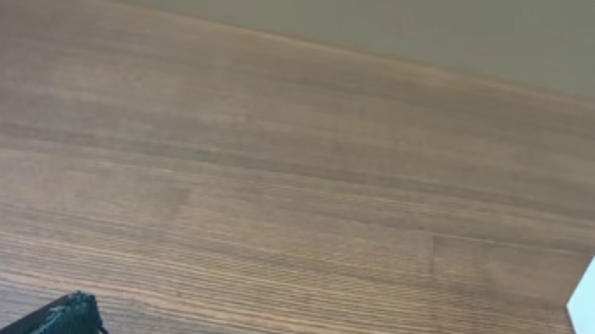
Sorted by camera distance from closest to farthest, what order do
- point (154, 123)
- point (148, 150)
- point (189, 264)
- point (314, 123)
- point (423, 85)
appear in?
1. point (189, 264)
2. point (148, 150)
3. point (154, 123)
4. point (314, 123)
5. point (423, 85)

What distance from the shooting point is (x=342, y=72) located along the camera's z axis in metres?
0.566

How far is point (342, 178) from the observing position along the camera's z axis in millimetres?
422

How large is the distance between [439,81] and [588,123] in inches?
6.41

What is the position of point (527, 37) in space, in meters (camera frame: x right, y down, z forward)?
(0.249, -0.140, 0.584)

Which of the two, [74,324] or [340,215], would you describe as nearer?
[74,324]

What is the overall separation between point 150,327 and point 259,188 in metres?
0.128

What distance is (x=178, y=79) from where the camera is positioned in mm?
507

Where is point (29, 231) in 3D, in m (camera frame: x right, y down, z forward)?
(-0.146, 0.034, 0.342)

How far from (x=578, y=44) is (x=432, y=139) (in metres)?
0.238

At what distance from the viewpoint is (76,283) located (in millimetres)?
317

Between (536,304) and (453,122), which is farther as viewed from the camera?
(453,122)

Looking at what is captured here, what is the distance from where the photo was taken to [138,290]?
1.043 ft

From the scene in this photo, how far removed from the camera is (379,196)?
0.412 m

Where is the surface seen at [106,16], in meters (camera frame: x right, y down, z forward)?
(-0.187, -0.150, 0.586)

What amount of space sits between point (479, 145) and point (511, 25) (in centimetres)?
17.2

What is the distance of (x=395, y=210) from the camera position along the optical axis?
402 mm

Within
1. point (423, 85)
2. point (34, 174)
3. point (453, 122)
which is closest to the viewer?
point (34, 174)

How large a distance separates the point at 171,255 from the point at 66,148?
0.124 metres

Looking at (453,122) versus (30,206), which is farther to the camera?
(453,122)

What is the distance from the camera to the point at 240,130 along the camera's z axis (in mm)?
456

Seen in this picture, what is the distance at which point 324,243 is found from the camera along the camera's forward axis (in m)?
0.366

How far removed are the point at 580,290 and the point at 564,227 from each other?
0.093 metres
